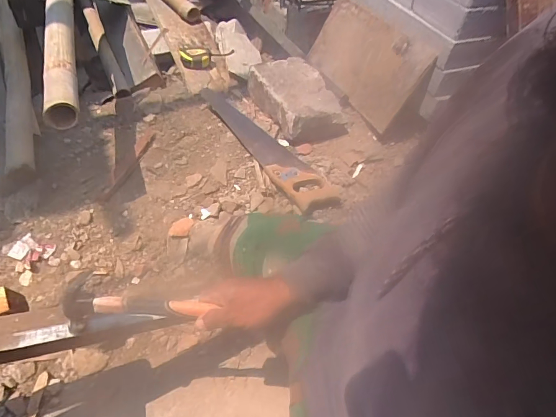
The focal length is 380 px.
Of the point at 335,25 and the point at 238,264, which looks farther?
the point at 335,25

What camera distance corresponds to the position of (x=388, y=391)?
0.275m

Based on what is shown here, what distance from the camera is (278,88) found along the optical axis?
1.118 m

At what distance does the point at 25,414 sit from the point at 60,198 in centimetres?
49.2

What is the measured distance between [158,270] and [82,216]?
251 mm

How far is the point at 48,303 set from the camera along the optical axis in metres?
0.806

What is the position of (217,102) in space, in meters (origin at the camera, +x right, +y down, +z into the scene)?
(-0.196, -0.342, 1.227)

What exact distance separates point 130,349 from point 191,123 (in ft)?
2.188

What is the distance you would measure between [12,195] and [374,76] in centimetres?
106.7

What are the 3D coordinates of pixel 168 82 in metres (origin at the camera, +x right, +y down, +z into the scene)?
(-0.414, -0.474, 1.432)

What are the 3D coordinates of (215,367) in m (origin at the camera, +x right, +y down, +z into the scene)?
(-0.142, 0.357, 0.855)

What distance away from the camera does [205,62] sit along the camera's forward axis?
1360 millimetres

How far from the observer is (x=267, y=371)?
0.843m

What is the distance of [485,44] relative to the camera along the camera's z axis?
989mm

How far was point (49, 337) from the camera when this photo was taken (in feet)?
1.726

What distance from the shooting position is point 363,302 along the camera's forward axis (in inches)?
14.28

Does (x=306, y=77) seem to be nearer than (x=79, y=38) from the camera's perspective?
Yes

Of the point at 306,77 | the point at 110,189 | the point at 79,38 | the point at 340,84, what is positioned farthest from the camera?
the point at 79,38

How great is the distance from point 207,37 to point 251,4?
0.362 metres

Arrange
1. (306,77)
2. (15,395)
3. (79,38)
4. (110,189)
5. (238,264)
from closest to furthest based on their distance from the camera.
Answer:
(238,264) → (15,395) → (110,189) → (306,77) → (79,38)

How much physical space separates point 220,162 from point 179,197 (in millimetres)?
158

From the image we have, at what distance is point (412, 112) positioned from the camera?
1.124 metres
